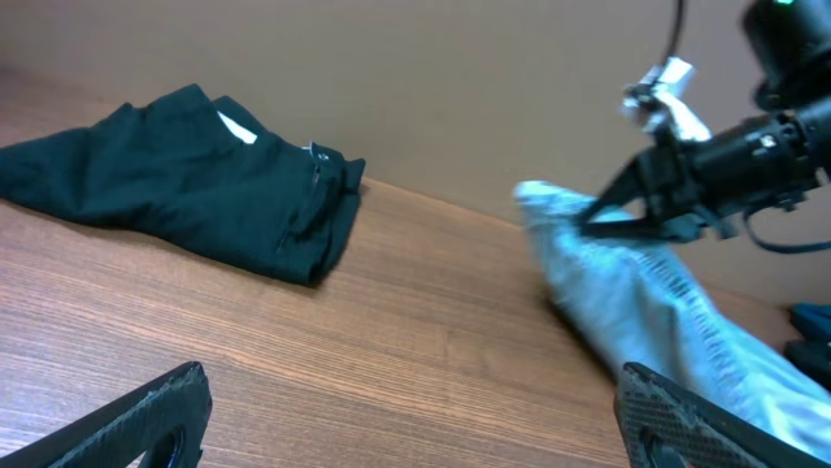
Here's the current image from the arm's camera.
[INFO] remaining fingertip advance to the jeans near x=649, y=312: 21.0 cm
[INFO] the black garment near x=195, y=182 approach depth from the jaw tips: 33.3 cm
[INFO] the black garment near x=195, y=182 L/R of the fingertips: Left
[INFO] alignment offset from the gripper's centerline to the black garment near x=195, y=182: 22.5 cm left / 6.7 cm down
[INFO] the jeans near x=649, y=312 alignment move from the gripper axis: 19.0 cm right / 13.5 cm down
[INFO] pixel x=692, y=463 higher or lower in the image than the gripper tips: Lower
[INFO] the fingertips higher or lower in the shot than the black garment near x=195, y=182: Lower
